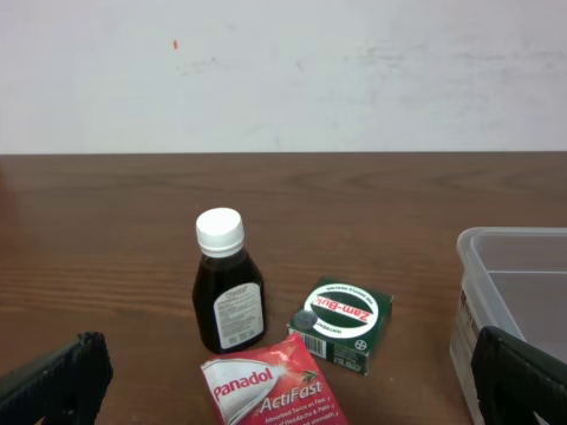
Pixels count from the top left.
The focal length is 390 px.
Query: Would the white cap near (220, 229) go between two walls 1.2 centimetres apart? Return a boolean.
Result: False
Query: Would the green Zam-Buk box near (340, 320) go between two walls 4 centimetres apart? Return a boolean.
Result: False
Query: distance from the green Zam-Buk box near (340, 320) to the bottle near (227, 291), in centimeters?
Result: 8.8 centimetres.
